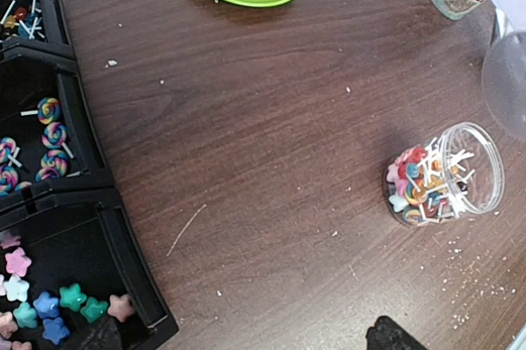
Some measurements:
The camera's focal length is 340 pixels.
Q: If the image were flipped top to bottom before planning, on which side, right or left, would the jar appear?
A: right
Q: With respect to the jar, does a leftward slide of the gripper in the camera image move it toward it or away from it?
A: away from it
